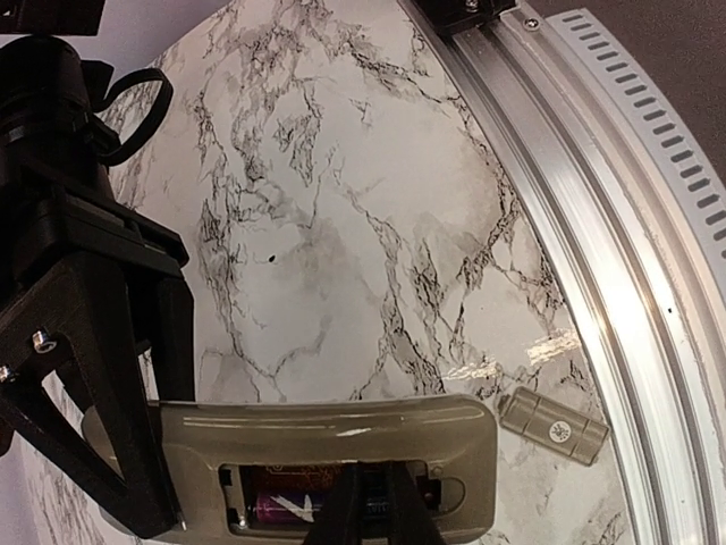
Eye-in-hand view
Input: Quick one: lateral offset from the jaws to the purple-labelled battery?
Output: Left 2.7 centimetres.
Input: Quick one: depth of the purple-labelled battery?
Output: 9.2 centimetres.
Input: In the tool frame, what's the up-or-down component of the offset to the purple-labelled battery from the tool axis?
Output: Down 0.9 centimetres.
